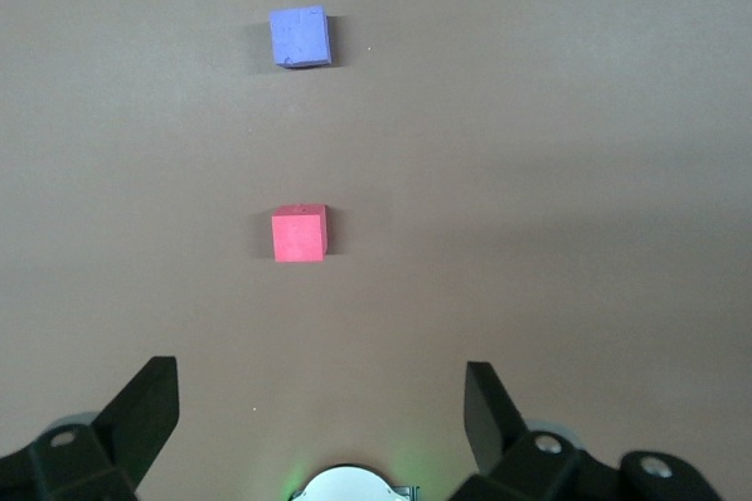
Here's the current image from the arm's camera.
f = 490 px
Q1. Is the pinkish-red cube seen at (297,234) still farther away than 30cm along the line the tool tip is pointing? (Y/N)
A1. Y

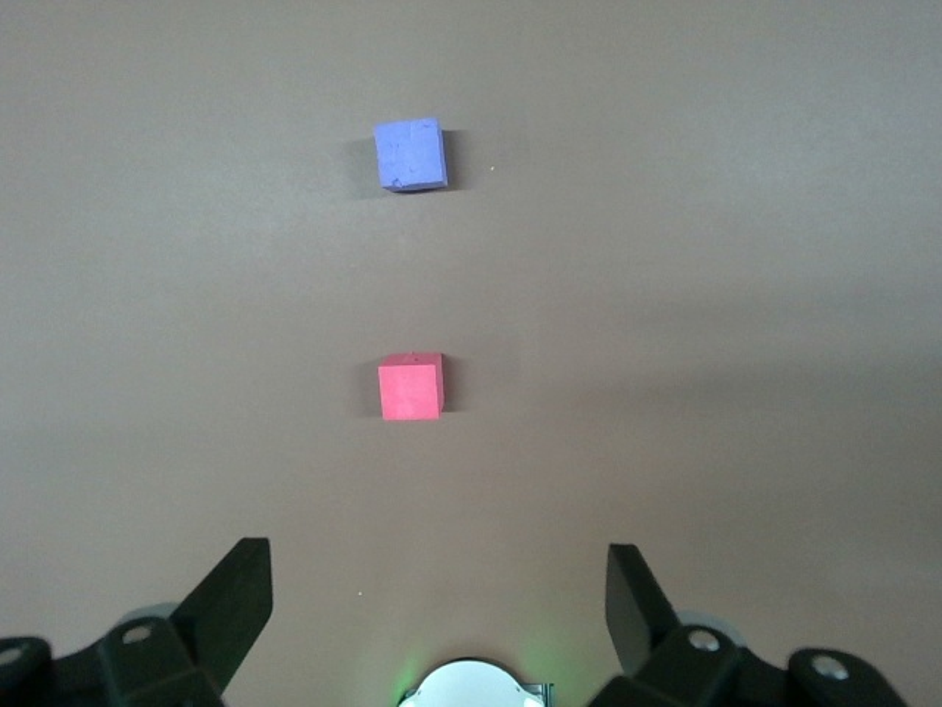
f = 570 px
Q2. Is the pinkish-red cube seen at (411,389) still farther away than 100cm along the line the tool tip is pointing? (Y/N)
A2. N

